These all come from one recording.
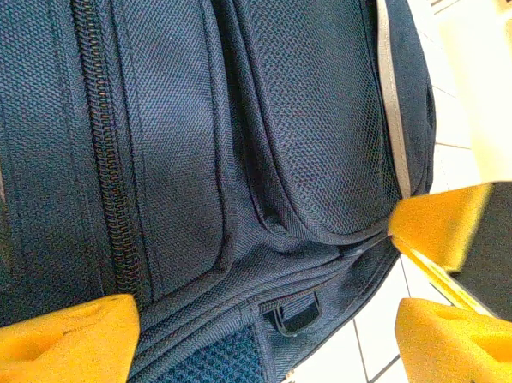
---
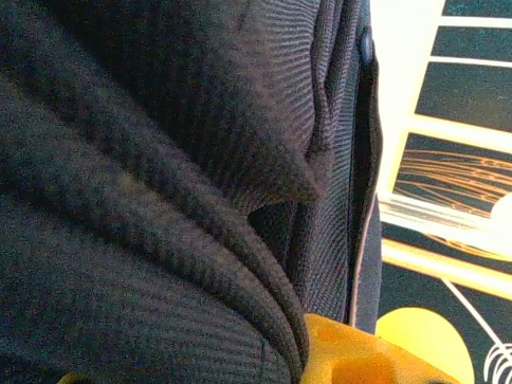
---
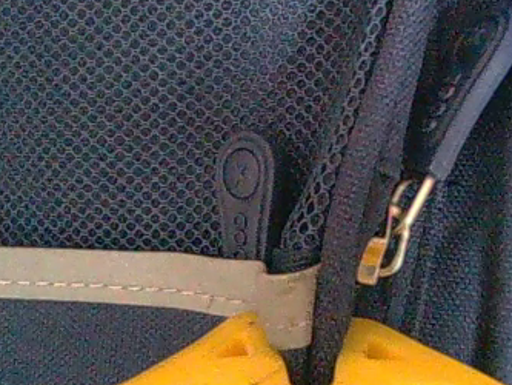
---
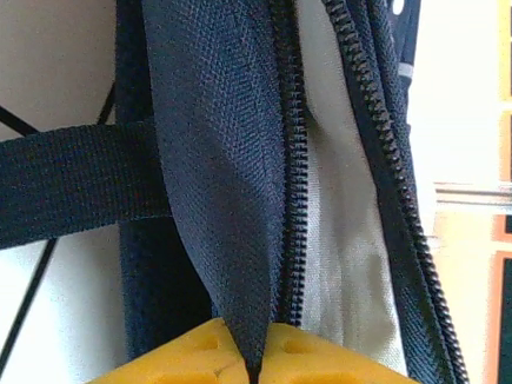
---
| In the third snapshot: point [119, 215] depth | 4.1 inches |
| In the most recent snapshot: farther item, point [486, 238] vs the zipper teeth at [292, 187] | Point [486, 238] |
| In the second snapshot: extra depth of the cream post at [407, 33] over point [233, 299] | 15.2 inches |
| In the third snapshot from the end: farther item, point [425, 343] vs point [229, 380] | Point [425, 343] |
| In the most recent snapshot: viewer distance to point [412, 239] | 3.8 inches |
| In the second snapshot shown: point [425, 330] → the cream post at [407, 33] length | 20.1 inches |
